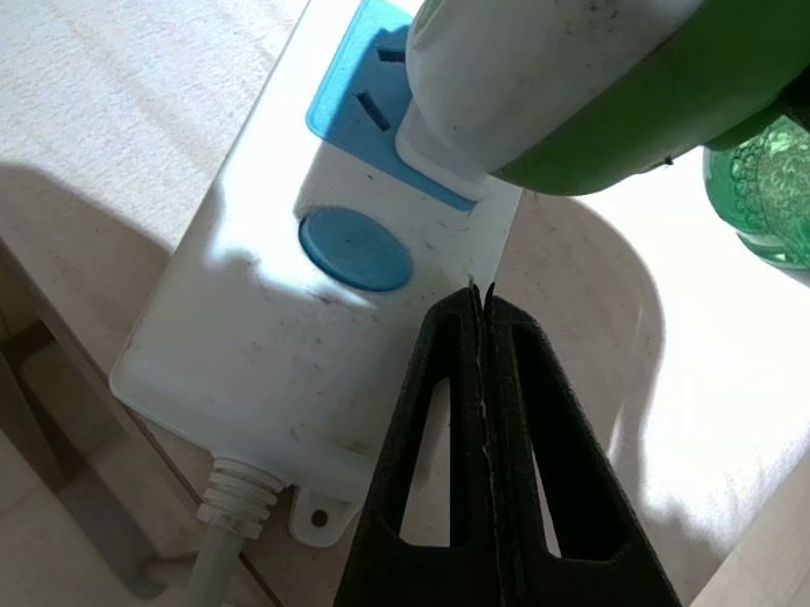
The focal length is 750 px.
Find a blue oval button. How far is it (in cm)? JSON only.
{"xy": [355, 249], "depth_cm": 13.1}
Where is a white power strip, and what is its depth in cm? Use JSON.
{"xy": [263, 362], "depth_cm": 12.2}
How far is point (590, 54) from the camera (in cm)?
7.9
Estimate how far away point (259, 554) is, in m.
0.146
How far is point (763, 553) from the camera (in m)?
1.125
